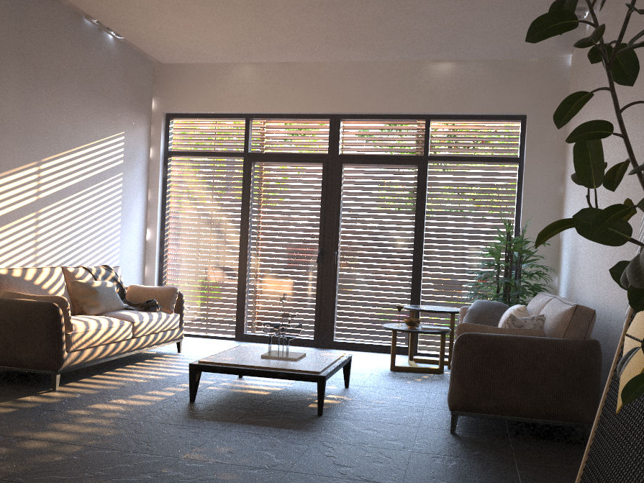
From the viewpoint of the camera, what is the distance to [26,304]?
492 cm

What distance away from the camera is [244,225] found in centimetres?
820

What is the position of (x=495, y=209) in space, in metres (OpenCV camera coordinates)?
(2.07, -0.38, 7.59)

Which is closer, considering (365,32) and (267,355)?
(267,355)

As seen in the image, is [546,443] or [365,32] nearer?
[546,443]

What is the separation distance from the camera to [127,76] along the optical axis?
7813 mm

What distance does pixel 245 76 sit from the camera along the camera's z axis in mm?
8156

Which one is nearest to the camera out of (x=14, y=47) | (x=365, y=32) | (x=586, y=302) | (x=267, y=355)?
(x=267, y=355)

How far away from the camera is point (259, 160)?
8178mm

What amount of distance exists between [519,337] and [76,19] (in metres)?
5.53

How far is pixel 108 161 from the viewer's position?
7.45 metres

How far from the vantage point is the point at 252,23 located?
6476 millimetres

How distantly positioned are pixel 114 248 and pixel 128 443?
4334 millimetres

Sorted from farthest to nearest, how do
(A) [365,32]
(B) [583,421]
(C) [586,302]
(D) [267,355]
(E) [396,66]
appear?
(E) [396,66] > (A) [365,32] > (C) [586,302] > (D) [267,355] > (B) [583,421]

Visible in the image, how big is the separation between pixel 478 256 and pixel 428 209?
2.69 ft

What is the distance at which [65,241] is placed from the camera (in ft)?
22.0

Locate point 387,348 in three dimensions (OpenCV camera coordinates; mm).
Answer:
(802, 1313, 7735)

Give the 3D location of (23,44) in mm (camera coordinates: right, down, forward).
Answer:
(-2752, -1813, 6020)

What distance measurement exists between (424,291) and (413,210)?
100 cm

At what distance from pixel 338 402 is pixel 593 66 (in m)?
3.79

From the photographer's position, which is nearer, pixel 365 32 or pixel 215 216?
pixel 365 32

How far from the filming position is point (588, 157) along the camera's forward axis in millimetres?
2234

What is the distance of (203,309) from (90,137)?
2598 millimetres
